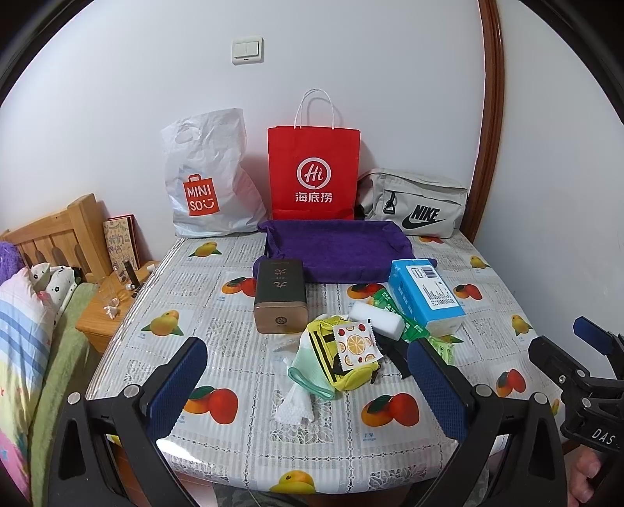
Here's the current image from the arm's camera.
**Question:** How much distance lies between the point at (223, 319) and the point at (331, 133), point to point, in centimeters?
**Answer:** Approximately 47.4 cm

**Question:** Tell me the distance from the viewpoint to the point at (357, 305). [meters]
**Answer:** Approximately 0.361 m

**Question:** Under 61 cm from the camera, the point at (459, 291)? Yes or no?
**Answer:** Yes

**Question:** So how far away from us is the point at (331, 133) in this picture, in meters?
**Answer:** Approximately 0.506 m

